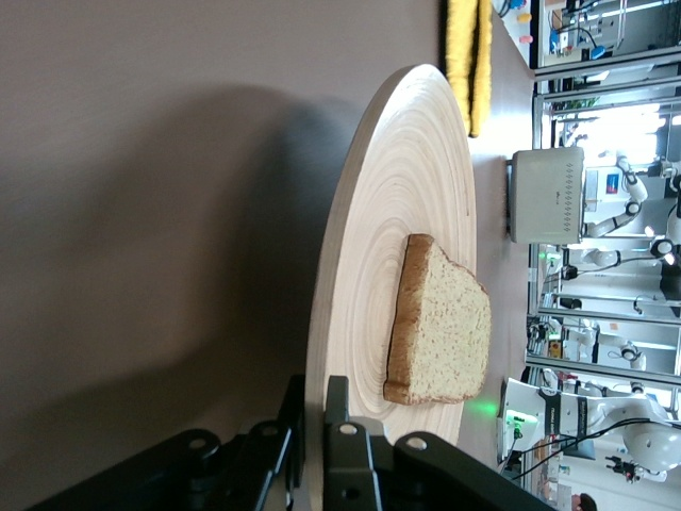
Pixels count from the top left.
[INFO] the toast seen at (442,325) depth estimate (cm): 29.3
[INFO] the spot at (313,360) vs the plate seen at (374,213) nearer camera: spot at (313,360)
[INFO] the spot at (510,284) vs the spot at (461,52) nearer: spot at (461,52)
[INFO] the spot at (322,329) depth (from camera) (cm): 14.0
